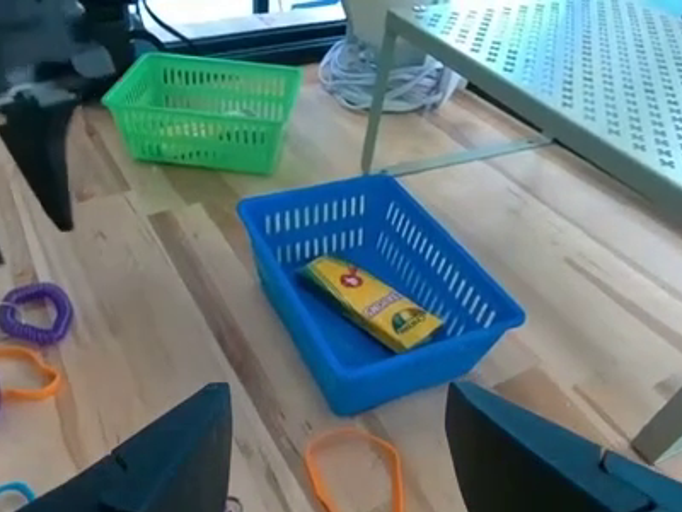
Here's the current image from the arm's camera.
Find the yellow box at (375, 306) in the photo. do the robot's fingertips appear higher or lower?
Lower.
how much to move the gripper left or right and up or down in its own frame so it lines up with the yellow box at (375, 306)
37 mm to the right, then 66 mm down.
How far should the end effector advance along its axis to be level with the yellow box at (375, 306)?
228 mm.
